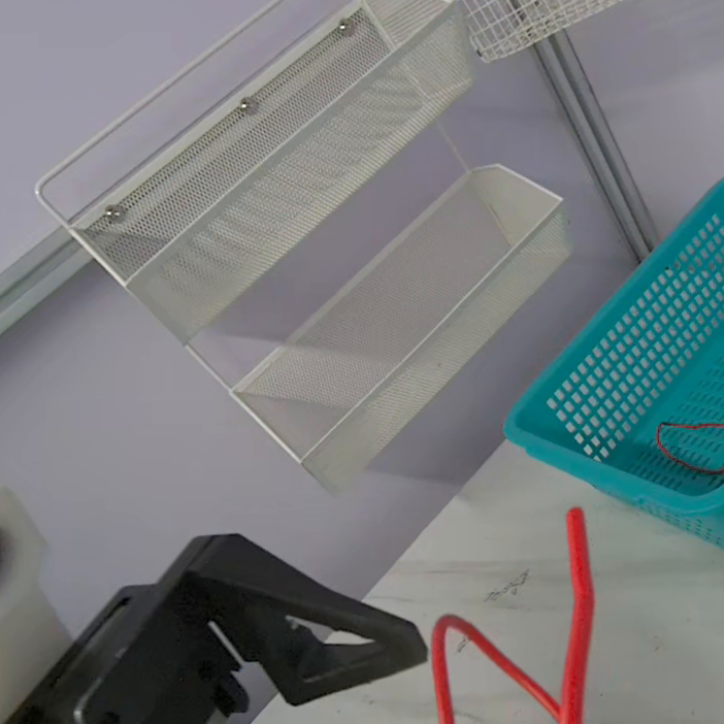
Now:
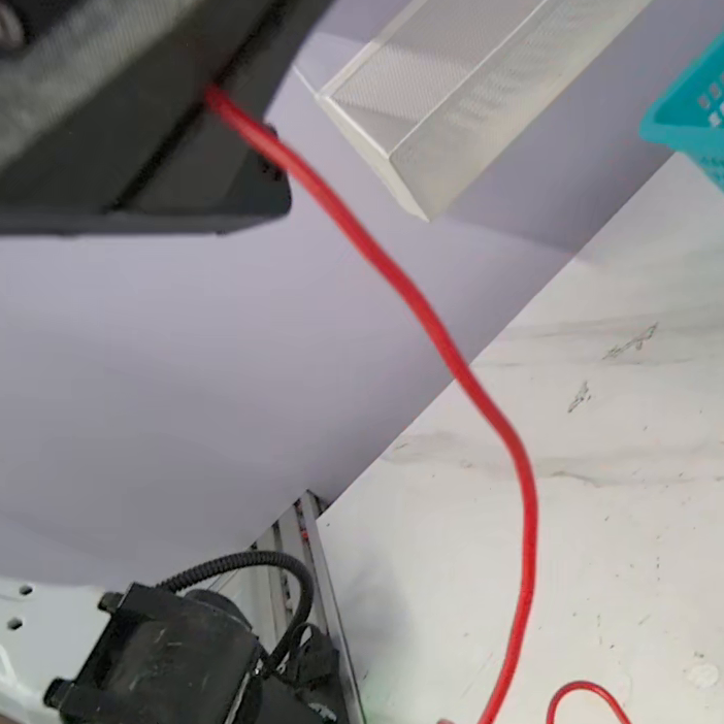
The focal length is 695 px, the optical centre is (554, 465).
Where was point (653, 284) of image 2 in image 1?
[523, 532]
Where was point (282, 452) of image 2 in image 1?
hidden
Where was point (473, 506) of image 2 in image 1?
out of view
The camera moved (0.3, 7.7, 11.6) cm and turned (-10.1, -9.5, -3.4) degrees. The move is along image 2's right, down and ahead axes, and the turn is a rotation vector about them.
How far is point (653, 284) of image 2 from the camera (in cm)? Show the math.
Match in image 1: (523, 532)
Lens distortion: small, but non-square pixels can throw off triangulation
Depth ≈ 54.2 cm
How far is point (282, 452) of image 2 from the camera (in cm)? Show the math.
Match in image 1: hidden, so can't triangulate
Depth ≈ 66.4 cm
